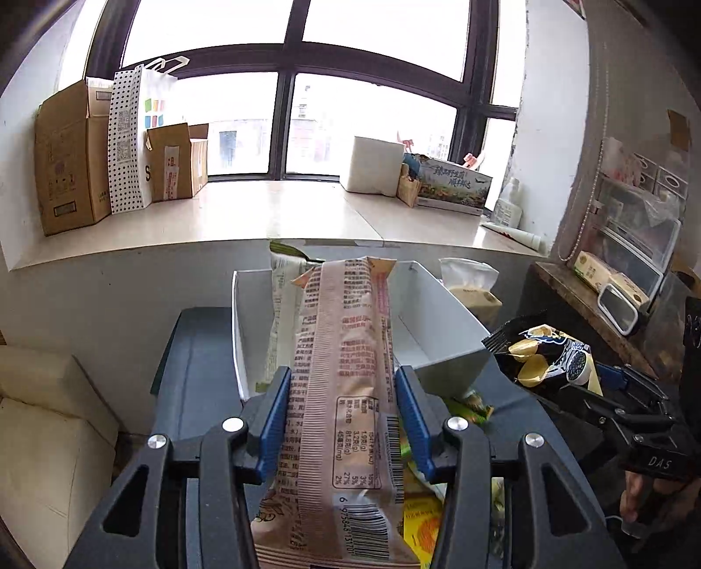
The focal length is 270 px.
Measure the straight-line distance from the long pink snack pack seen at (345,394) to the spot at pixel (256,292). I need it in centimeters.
29.4 centimetres.

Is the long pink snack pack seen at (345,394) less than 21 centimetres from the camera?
Yes.

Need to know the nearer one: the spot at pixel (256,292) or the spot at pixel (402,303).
The spot at pixel (256,292).

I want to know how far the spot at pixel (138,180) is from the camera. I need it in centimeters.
46.9 centimetres.

